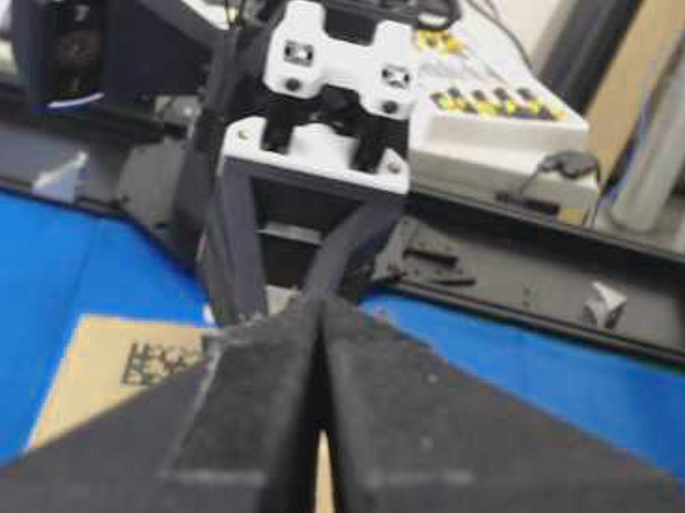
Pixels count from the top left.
The estimated depth of the spot at (x=678, y=355) from the camera is 88 centimeters.
The estimated depth of the spot at (x=56, y=495) from the camera is 9 centimeters.
The estimated depth of the spot at (x=41, y=489) from the camera is 10 centimeters.
The estimated depth of the spot at (x=579, y=461) from the camera is 10 centimeters.
The estimated depth of the spot at (x=469, y=168) from the camera is 123 centimeters.
The estimated depth of the spot at (x=441, y=45) from the camera is 144 centimeters.
